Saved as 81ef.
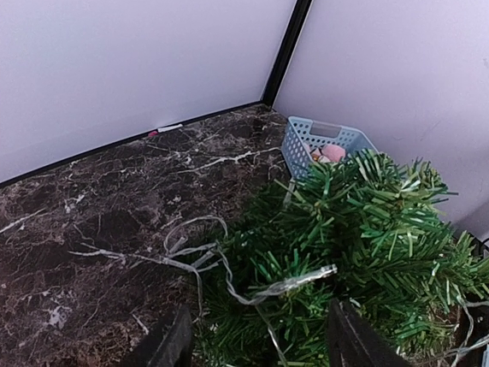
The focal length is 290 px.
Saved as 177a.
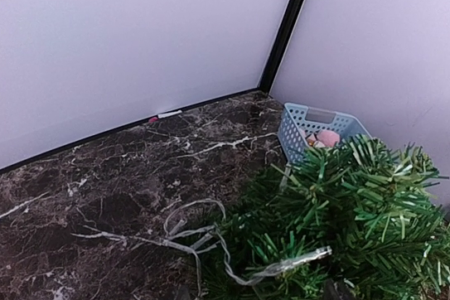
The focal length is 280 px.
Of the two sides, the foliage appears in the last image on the right.
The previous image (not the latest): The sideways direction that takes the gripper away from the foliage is left.
